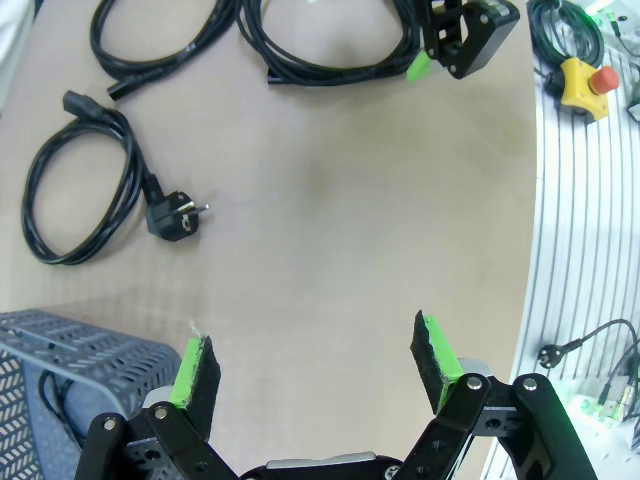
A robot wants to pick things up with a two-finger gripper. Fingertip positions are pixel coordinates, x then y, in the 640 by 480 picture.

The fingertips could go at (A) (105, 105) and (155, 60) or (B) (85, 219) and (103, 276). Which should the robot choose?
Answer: B

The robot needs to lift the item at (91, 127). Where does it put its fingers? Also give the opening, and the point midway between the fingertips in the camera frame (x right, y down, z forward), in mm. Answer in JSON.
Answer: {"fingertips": [[97, 220], [120, 248]], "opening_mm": 36, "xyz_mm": [-191, -10, 288]}

